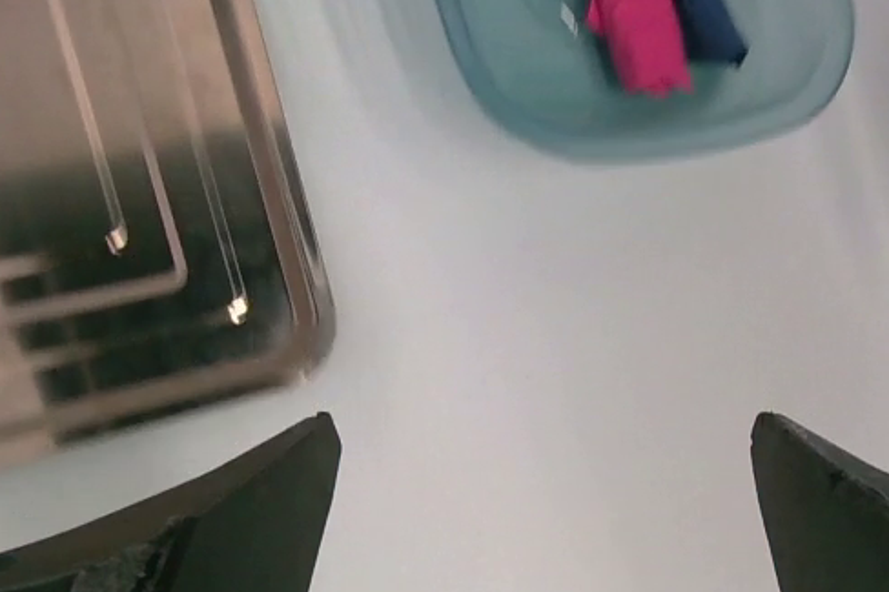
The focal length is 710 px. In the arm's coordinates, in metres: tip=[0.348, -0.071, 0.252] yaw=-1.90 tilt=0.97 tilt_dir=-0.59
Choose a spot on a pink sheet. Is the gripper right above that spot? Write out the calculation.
Pink sheet: pixel (631, 10)
Where the gripper would land: (383, 397)
Offset right in the image ~ 0.137 m
Offset up in the image ~ 0.225 m
Image right, in the arm's axes = (cos(yaw), sin(yaw)) = (cos(-1.90), sin(-1.90)) = (-0.323, -0.946)
Image up, in the arm's axes = (-sin(yaw), cos(yaw)) = (0.946, -0.323)
Move = offset right * image right + offset up * image up = 0.137 * (-0.323, -0.946) + 0.225 * (0.946, -0.323) = (0.169, -0.202) m
New position = tip + move = (0.348, -0.071) + (0.169, -0.202) = (0.517, -0.273) m
Distance to move = sqrt(0.169**2 + (-0.202)**2) = 0.263 m
Lined up (within 0.02 m)? 0.263 >= 0.02, so no
